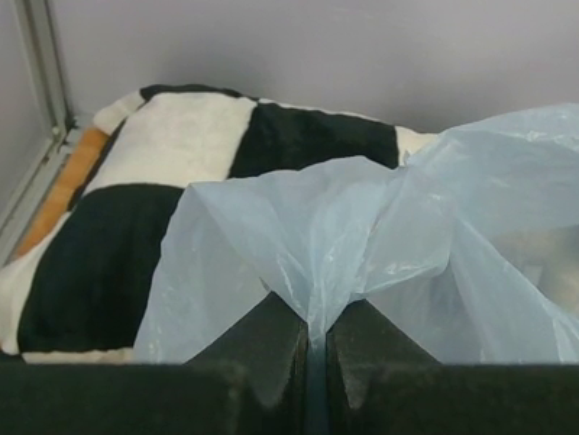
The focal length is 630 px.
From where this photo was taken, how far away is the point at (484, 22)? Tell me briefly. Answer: 0.621 m, roughly.
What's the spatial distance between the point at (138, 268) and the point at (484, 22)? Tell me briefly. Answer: Around 0.416 m, point to point.
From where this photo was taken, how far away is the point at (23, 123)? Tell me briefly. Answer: The camera is 0.768 m from the point at (23, 123).
